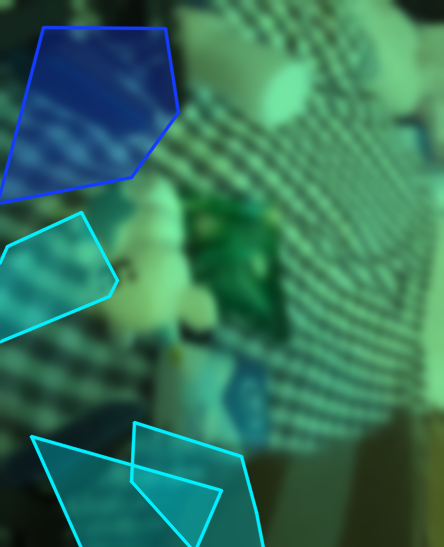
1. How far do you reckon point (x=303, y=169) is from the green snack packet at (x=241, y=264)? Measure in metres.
0.129 metres
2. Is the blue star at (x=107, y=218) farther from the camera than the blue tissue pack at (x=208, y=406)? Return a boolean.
false
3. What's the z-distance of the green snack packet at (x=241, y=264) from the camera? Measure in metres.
0.181 metres
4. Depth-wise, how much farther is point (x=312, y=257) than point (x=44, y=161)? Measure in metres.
0.127 metres
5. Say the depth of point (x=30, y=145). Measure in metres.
0.138 metres
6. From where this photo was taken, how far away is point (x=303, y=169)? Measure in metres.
0.268 metres
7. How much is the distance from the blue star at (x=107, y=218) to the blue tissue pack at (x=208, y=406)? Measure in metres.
0.095 metres
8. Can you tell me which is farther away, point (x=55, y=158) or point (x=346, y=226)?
point (x=346, y=226)
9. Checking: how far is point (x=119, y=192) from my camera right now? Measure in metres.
0.134 metres
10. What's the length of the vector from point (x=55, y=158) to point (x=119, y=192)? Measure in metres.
0.048 metres
